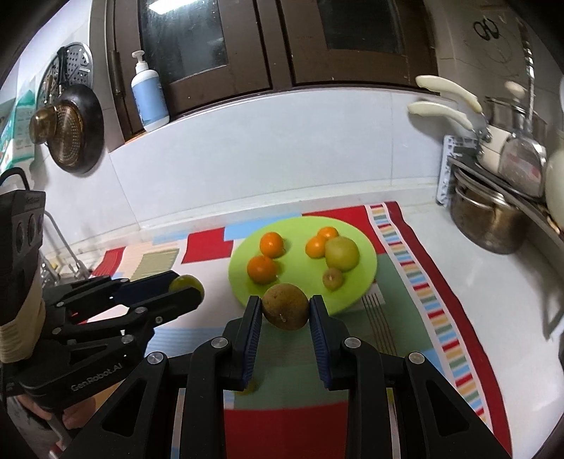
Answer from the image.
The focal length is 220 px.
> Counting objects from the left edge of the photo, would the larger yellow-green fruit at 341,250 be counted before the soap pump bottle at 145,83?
no
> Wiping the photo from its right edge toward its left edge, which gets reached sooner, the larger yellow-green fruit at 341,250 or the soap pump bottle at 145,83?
the larger yellow-green fruit
